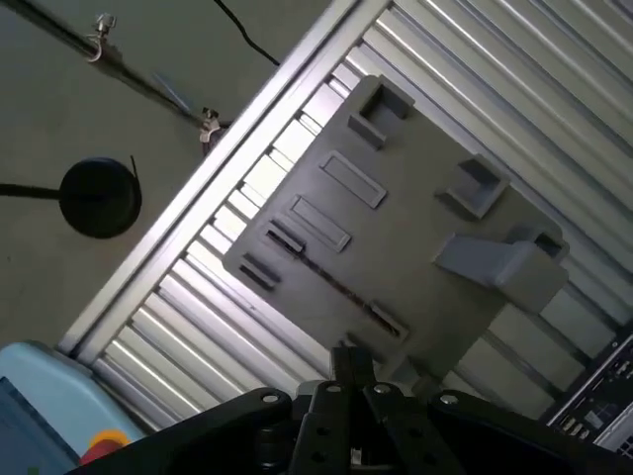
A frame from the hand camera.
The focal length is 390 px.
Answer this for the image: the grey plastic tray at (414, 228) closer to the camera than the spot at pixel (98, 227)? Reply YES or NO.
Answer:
YES.
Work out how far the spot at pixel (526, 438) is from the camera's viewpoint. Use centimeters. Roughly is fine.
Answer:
About 10 centimeters.
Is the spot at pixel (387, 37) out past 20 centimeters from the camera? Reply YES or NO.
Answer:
YES.
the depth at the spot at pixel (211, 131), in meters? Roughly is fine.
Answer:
About 0.81 meters.
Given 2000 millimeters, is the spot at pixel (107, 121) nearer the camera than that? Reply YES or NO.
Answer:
YES.
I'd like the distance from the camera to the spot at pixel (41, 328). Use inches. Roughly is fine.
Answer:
About 47 inches.
